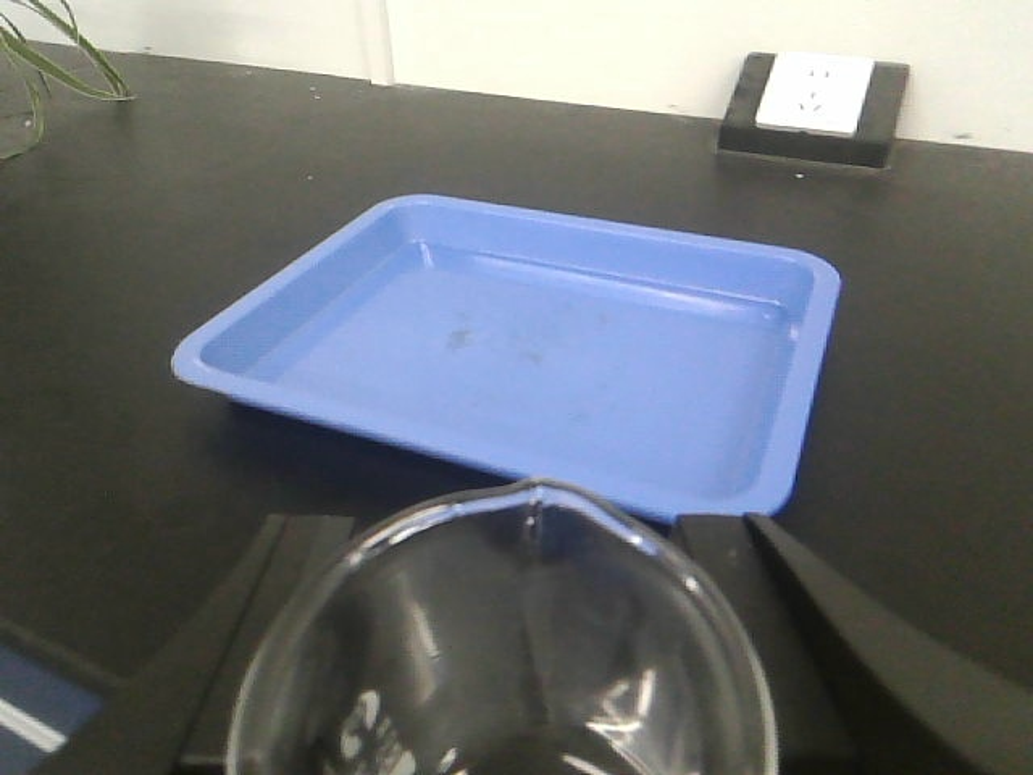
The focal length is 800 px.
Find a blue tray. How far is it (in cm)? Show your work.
Location: (636, 364)
Edges: (274, 277), (809, 405)
Apparent size = sqrt((809 - 274)**2 + (405 - 277)**2) = 550 px
Physical size ~ 32.0 cm
Depth = focal length * physical size / apparent size = 800 * 32.0 / 550 = 46.5 cm
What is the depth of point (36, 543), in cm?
36.1
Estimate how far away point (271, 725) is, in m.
0.080
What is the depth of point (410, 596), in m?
0.102
